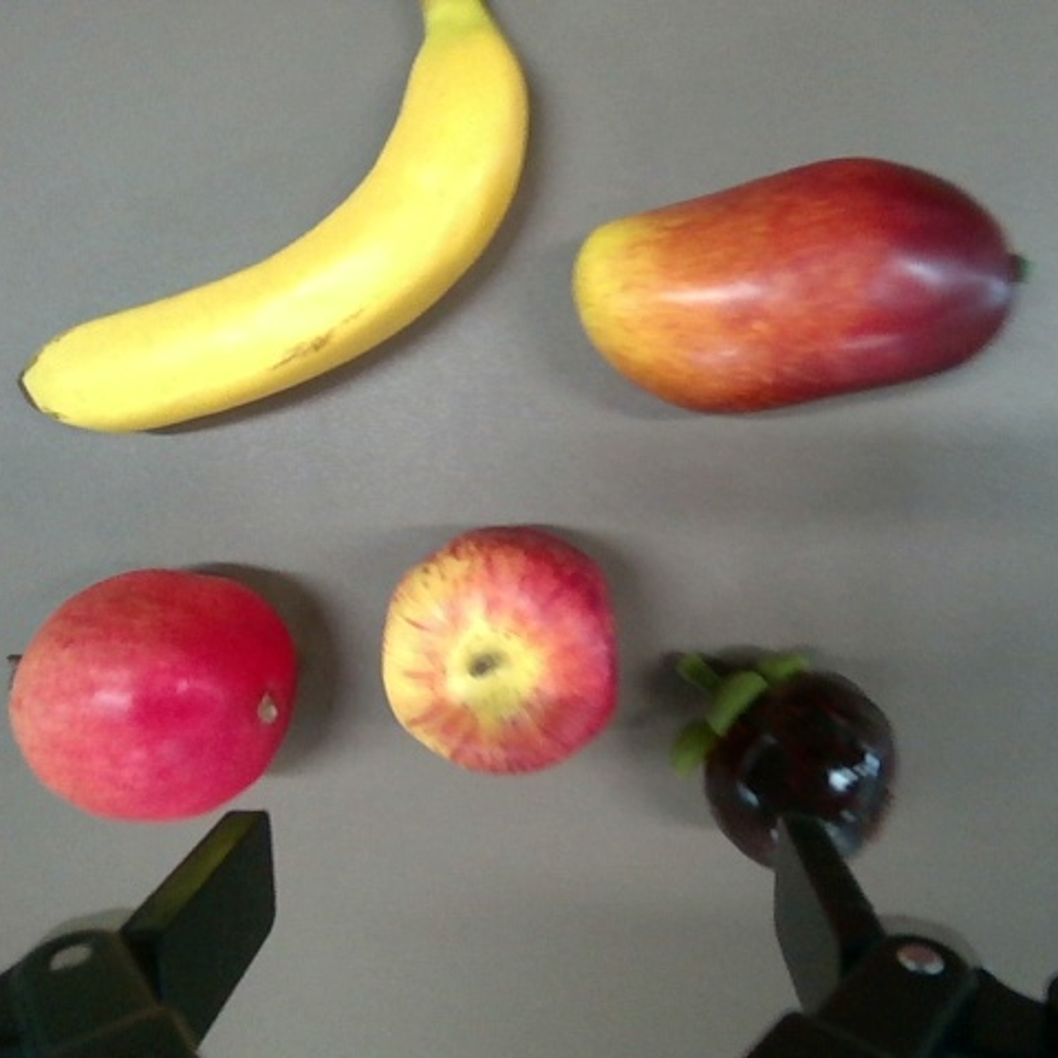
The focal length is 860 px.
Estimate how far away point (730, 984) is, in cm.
30.8
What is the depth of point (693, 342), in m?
0.229
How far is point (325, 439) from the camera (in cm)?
28.9
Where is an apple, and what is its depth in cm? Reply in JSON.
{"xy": [499, 649], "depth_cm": 23.1}
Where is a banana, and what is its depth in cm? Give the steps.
Pixel: (307, 265)
Edge pixels: (123, 431), (521, 68)
Apparent span = sqrt((521 - 123)**2 + (431 - 68)**2) = 539 px
Actual span ~ 16.4 cm
Distance = focal length * actual span / apparent span = 860 * 16.4 / 539 = 26.2 cm
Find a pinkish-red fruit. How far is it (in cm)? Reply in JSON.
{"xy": [153, 695], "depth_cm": 23.0}
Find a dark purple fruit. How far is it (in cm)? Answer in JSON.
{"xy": [803, 761], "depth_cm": 24.2}
